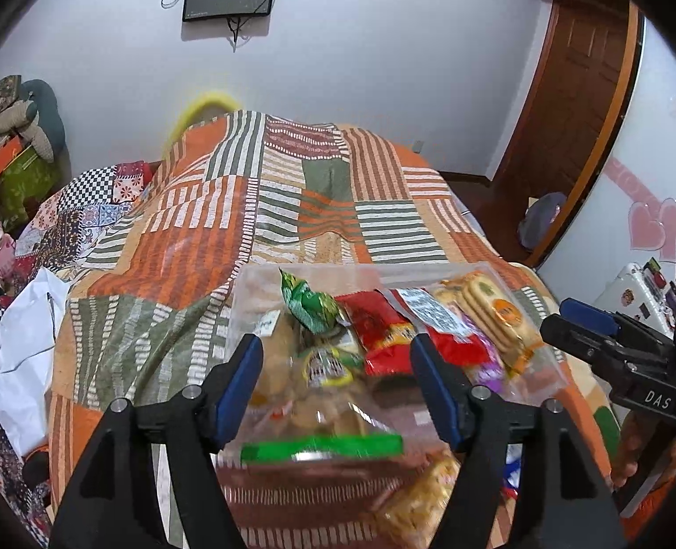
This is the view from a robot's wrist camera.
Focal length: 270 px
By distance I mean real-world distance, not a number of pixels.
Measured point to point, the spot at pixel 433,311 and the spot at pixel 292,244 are 24.4 centimeters apart.
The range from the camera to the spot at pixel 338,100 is 124.9 centimeters.
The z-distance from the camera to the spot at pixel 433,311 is 19.4 centimeters.
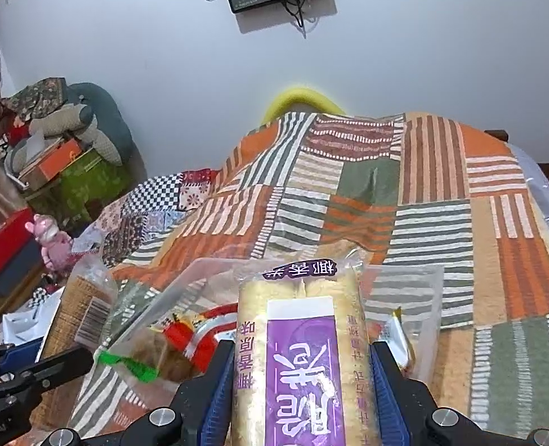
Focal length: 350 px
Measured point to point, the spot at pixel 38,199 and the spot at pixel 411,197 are 168.5 centimeters apart.
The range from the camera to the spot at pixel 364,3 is 118.2 centimeters.
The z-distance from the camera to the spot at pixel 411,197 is 55.3 centimeters.
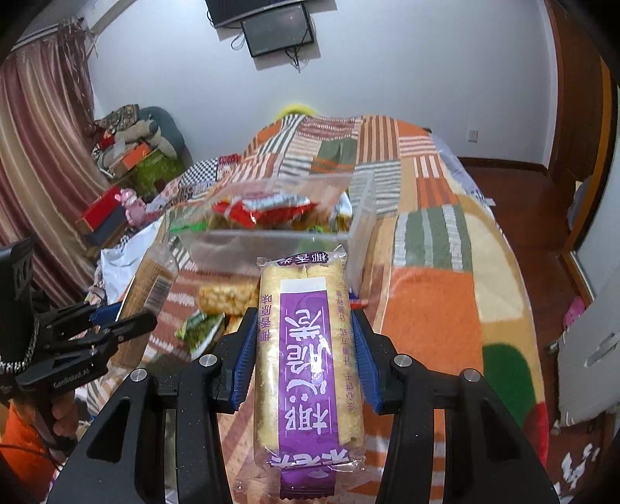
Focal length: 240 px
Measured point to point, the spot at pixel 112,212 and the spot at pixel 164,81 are 111.0 centimeters apart.
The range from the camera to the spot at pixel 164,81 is 118.5 centimeters.
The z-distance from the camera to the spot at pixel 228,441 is 14.5 centimeters.
